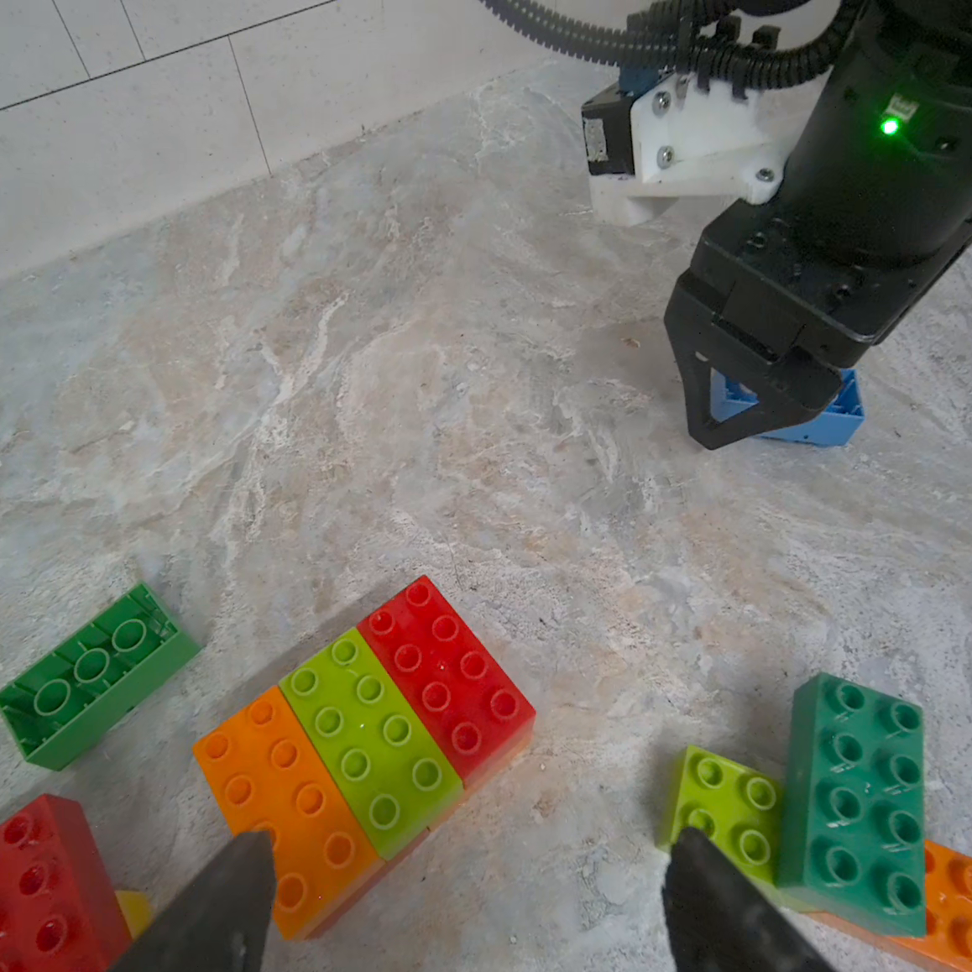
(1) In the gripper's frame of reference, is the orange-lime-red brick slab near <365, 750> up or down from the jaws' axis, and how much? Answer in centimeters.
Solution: In the gripper's frame, the vertical correction needed to align with the orange-lime-red brick slab near <365, 750> is 4.9 centimeters down.
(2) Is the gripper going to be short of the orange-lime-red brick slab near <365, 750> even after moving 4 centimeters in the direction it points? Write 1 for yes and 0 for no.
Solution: 1
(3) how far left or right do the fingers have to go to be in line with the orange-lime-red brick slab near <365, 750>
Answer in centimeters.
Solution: Roughly 3.3 centimeters to the left for the orange-lime-red brick slab near <365, 750>.
